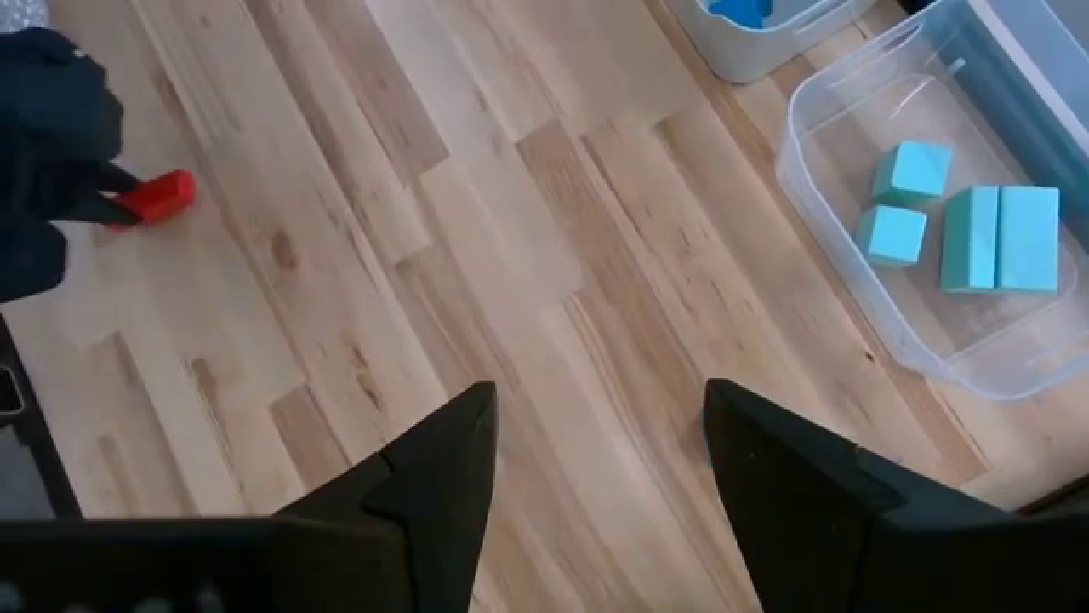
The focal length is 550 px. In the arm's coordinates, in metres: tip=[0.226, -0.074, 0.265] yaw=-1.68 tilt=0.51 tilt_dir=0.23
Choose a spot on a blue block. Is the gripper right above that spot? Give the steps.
Blue block: pixel (970, 240)
Going straight down, the gripper lands at: (645, 382)
Offset right in the image ≈ 0.195 m
Offset up in the image ≈ 0.085 m
Image right, in the arm's axes = (cos(yaw), sin(yaw)) = (cos(-1.68), sin(-1.68)) = (-0.109, -0.994)
Image up, in the arm's axes = (-sin(yaw), cos(yaw)) = (0.994, -0.109)
Move = offset right * image right + offset up * image up = 0.195 * (-0.109, -0.994) + 0.085 * (0.994, -0.109) = (0.063, -0.203) m
New position = tip + move = (0.226, -0.074) + (0.063, -0.203) = (0.289, -0.277) m
Length of the move = sqrt(0.063^2 + (-0.203)^2) = 0.213 m
Lined up (within 0.02 m)? 0.213 >= 0.02, so no
